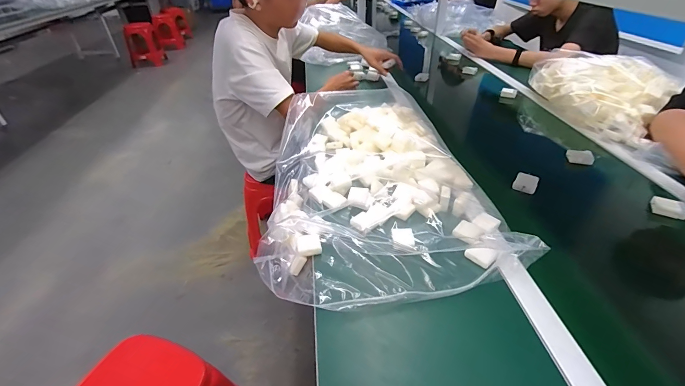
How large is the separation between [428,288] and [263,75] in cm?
79.3

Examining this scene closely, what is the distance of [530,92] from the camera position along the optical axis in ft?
3.638

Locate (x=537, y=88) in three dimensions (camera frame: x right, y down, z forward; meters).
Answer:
(0.660, -0.351, 1.083)

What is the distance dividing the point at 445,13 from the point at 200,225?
213.0 cm

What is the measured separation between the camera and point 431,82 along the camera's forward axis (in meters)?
2.177

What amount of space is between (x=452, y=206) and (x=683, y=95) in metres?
0.772

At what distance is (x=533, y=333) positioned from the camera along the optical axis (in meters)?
0.433

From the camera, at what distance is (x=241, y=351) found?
1.206m

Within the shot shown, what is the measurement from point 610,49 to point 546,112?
0.750 meters

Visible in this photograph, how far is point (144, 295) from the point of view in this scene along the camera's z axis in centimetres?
161.7

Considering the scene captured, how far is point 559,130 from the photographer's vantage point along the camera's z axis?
99.5cm

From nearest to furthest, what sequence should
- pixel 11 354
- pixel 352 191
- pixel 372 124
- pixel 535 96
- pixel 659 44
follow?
pixel 352 191, pixel 372 124, pixel 535 96, pixel 11 354, pixel 659 44

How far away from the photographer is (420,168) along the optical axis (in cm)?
74.0

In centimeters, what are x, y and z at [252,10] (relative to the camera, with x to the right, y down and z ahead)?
(-28.3, -57.2, 100.3)

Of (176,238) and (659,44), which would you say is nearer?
(659,44)

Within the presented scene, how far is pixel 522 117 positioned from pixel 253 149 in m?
1.055

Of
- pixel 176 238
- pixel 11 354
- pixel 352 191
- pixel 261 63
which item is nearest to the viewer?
pixel 352 191

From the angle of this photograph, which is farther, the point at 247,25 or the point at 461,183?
the point at 247,25

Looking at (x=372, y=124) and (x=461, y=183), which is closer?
(x=461, y=183)

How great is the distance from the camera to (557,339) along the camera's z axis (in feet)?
1.393

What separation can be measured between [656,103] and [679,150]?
0.190 metres

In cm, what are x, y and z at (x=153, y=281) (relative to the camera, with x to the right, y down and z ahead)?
(-97.3, 45.5, 165.0)

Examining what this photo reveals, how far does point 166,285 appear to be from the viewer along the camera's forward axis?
1.655m
